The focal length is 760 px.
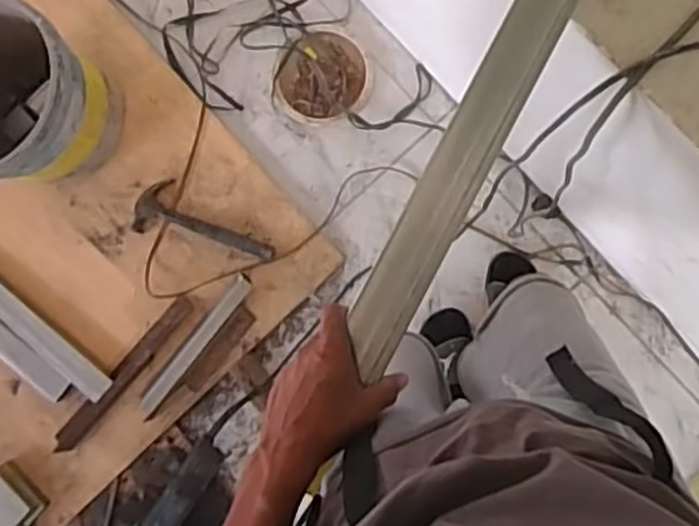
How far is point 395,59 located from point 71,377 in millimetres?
829

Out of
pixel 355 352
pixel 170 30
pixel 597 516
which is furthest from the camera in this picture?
pixel 170 30

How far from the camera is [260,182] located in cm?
142.8

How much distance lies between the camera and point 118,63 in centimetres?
142.8

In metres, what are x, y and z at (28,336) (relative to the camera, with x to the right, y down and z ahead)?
(-0.578, 0.123, 1.415)

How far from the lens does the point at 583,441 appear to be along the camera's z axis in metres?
0.51

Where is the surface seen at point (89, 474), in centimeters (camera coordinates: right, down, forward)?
(-47.4, 37.5, 146.5)

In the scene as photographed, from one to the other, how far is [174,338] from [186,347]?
1.14 inches

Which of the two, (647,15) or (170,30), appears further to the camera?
(170,30)

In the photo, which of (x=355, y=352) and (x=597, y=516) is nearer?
(x=597, y=516)

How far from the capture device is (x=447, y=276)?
140.4cm

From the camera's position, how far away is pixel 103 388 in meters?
1.43

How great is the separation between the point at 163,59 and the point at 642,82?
1028 mm

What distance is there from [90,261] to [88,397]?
9.83 inches

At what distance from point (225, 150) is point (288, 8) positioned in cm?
30.4

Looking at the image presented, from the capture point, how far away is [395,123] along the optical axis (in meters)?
1.40

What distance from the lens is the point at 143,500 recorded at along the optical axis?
1468mm

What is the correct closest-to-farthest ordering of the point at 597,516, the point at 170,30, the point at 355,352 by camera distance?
the point at 597,516 → the point at 355,352 → the point at 170,30

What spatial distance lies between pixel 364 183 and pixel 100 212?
507 mm

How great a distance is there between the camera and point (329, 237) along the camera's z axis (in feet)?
4.70

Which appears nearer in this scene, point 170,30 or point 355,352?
point 355,352

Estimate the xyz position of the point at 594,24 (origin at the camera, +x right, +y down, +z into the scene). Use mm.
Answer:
(226, -220, 665)

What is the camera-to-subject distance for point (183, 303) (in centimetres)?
143.4
